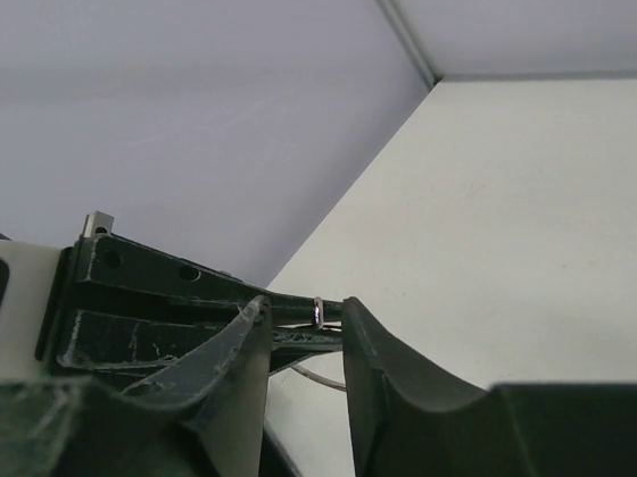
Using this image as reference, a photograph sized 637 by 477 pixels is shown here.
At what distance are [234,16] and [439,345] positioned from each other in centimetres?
61.8

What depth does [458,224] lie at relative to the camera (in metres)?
0.656

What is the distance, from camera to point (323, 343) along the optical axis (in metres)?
0.200

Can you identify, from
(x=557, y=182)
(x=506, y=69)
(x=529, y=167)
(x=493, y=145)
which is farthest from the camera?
(x=506, y=69)

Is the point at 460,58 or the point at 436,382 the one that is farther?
the point at 460,58

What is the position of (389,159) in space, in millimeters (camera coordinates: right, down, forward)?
(138, -154, 872)

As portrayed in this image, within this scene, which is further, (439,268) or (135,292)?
(439,268)

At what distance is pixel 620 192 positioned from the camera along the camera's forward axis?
530mm

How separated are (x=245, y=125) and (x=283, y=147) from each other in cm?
8.9

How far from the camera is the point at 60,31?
0.634 metres

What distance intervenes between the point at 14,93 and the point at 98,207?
197mm

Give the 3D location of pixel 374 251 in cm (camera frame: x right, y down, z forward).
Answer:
(9.2, 2.2, 73.2)

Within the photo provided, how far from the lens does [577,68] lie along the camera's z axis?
70.5cm

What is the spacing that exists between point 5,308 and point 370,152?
0.859 metres

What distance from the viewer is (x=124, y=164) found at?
0.726m

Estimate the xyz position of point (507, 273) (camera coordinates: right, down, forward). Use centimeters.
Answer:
(23.7, 4.4, 55.6)

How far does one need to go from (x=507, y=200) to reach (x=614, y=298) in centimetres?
20.8

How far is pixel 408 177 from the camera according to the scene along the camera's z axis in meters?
0.798

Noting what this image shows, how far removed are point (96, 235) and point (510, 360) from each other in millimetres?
451

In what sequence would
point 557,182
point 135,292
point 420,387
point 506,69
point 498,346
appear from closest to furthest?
point 420,387
point 135,292
point 498,346
point 557,182
point 506,69

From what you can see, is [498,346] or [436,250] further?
[436,250]

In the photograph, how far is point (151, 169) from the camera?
0.751 m

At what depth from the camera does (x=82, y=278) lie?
0.174 metres
